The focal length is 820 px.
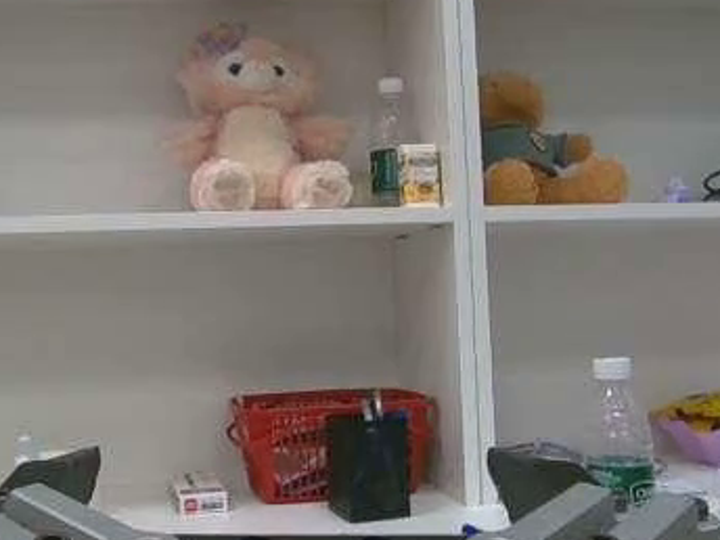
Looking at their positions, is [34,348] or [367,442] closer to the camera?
[367,442]

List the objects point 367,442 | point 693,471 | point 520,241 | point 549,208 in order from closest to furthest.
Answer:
point 367,442
point 549,208
point 693,471
point 520,241

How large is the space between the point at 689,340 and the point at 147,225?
2.815 feet

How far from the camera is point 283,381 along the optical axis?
3.764 feet

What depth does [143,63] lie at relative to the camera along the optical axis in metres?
1.116

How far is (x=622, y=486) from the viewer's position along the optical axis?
0.764 meters

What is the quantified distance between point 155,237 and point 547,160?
20.84 inches

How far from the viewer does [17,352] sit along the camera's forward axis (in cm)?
105.7

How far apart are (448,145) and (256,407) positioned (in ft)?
1.421

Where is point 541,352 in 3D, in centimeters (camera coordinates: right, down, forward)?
(26.2, 12.2, 124.9)

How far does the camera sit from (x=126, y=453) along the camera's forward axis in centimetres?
108.7

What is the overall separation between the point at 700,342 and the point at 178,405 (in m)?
0.789

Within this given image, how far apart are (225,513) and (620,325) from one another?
0.673 metres

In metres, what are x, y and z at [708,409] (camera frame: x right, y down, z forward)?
(0.473, 0.192, 1.189)

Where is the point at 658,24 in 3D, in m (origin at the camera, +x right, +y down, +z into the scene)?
(0.450, -0.376, 1.317)

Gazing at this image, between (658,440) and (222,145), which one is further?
(658,440)

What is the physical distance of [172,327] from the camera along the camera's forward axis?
43.76 inches

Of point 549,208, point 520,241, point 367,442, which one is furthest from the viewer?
point 520,241

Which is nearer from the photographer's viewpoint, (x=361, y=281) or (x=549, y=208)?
(x=549, y=208)

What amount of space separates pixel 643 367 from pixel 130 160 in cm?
81.5

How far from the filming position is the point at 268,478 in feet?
3.174

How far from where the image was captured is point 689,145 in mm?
1322

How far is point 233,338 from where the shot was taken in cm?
113.3
